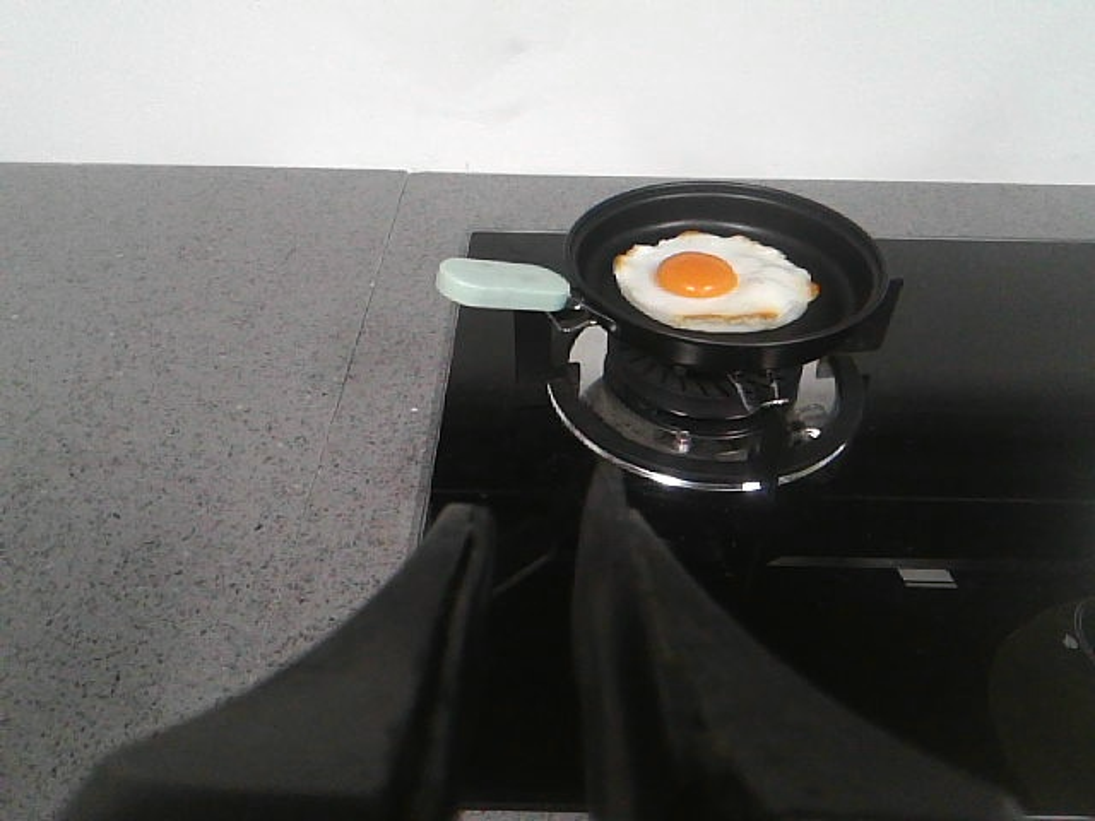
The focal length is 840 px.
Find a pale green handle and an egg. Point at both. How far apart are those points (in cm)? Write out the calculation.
Pale green handle: pixel (476, 283), depth ≈ 36.1 cm
Egg: pixel (697, 281), depth ≈ 43.5 cm
Difference in the image plane ≈ 10.8 cm
Depth difference = 43.5 − 36.1 = 7.4 cm
Straight-line distance = √(difference in the image plane² + depth difference²) = √(10.8² + 7.4²) = 13.1 cm
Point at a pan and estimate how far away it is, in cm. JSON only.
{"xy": [818, 238], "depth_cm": 46.5}
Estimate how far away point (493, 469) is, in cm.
43.5
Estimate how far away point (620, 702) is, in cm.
9.1
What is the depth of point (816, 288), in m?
0.446
